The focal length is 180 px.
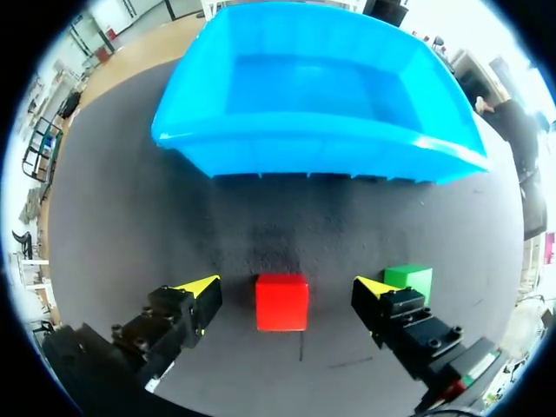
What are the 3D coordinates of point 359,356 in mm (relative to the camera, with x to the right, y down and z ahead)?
(63, 125, 113)

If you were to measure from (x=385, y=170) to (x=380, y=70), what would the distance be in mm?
155

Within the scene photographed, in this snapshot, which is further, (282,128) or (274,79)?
(274,79)

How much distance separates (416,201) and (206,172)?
17.4cm

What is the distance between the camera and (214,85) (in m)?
0.103

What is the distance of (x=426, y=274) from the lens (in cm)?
9.7

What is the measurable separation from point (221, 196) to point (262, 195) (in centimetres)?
3.1

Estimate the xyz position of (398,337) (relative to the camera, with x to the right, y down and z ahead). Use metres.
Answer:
(0.042, 0.046, 0.046)

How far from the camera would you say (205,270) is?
0.119 meters

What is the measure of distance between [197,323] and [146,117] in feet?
0.669

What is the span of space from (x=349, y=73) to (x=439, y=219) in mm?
178

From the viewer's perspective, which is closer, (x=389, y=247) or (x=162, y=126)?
(x=162, y=126)

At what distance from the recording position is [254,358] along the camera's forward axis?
0.360 feet

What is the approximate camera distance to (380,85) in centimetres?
14.8

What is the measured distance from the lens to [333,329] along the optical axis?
0.116m

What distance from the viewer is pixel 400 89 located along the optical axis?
15.1cm

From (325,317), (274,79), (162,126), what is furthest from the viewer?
(274,79)

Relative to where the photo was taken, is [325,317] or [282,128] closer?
[282,128]

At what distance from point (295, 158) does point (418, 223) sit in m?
0.123

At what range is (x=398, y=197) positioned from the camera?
0.438ft

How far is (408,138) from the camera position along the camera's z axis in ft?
0.205

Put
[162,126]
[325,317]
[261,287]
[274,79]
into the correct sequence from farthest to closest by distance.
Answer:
[274,79] → [325,317] → [261,287] → [162,126]

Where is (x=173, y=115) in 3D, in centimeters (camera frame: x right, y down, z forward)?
(-5.0, -4.3, 6.1)
